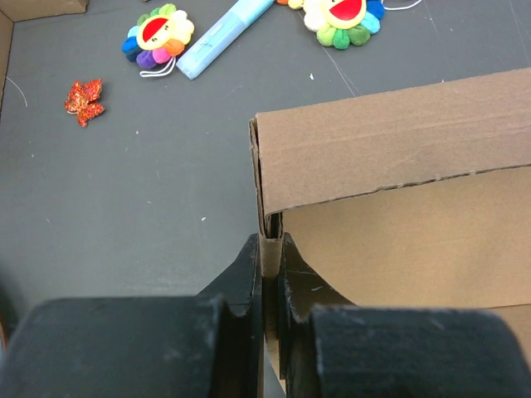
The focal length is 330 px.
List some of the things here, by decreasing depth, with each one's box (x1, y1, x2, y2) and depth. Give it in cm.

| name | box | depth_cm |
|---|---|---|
| red glitter butterfly | [65, 79, 105, 127] | 30.6 |
| light blue tube | [177, 0, 274, 80] | 29.9 |
| rainbow flower plush keychain | [122, 3, 194, 77] | 29.8 |
| rainbow flower plush keychain | [277, 0, 385, 50] | 28.4 |

